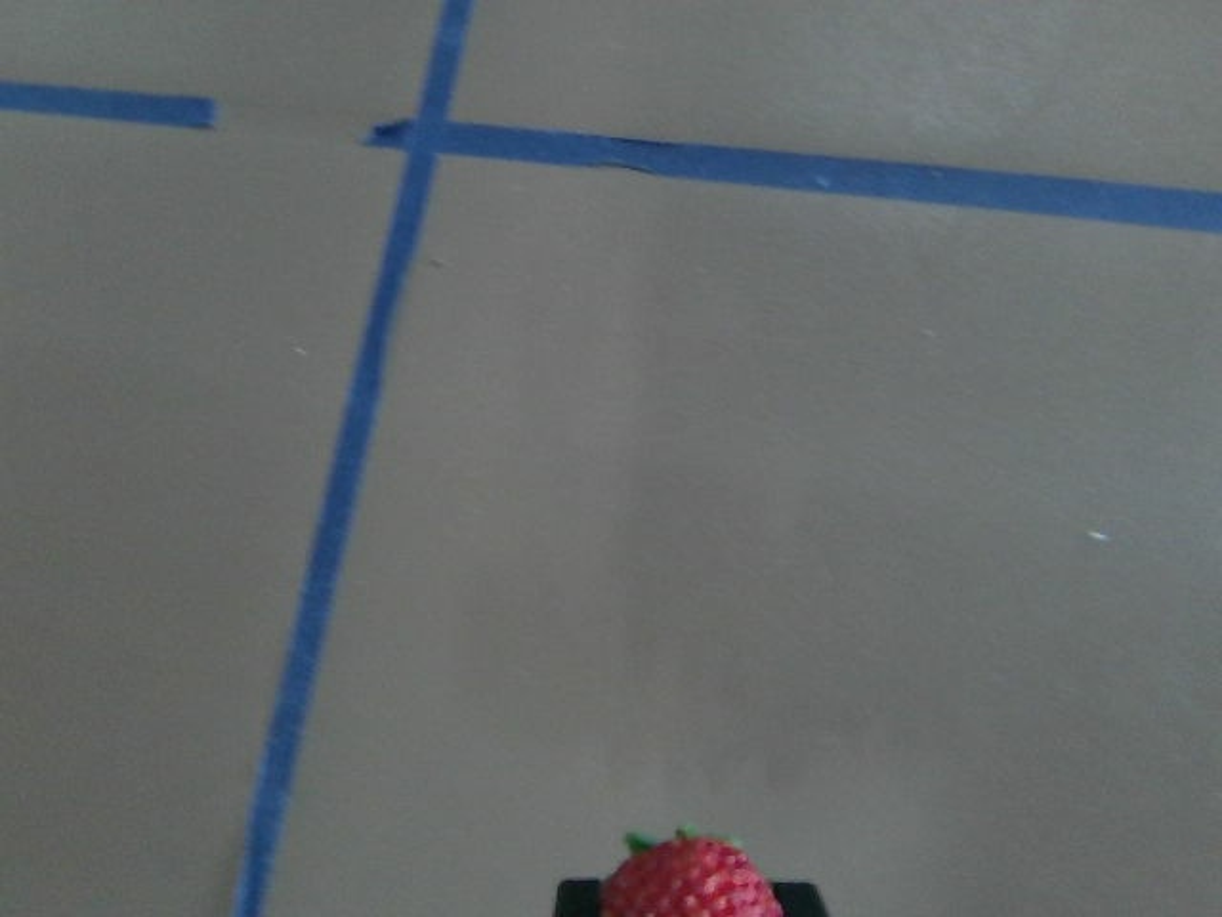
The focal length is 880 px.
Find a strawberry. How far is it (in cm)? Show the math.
Pixel: (684, 877)
Endpoints: (615, 873), (758, 873)
Span in the image = 758 - 615 = 143 px
True span ~ 2.2 cm
Distance from the camera = focal length * true span / span in the image = 880 * 2.2 / 143 = 13.5 cm
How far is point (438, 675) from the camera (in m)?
0.228
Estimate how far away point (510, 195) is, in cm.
24.5
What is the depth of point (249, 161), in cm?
26.4
